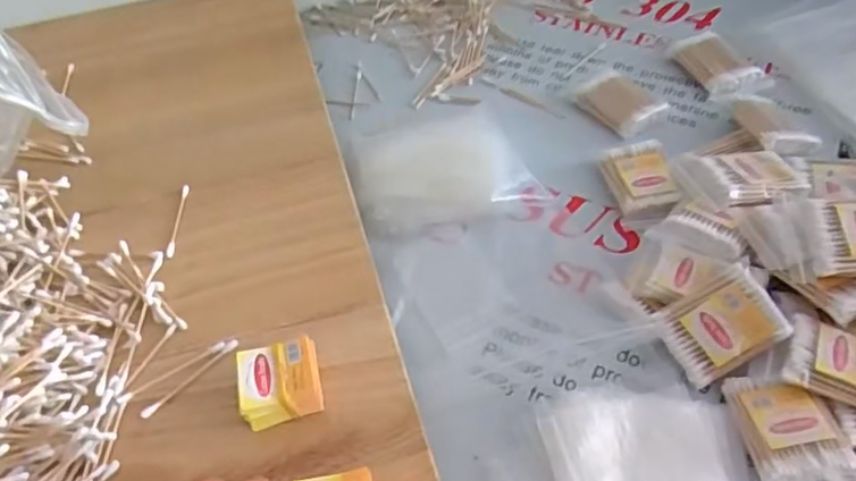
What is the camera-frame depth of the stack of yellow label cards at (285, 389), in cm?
41.3
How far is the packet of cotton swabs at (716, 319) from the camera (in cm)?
45.5
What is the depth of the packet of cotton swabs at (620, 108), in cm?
62.7
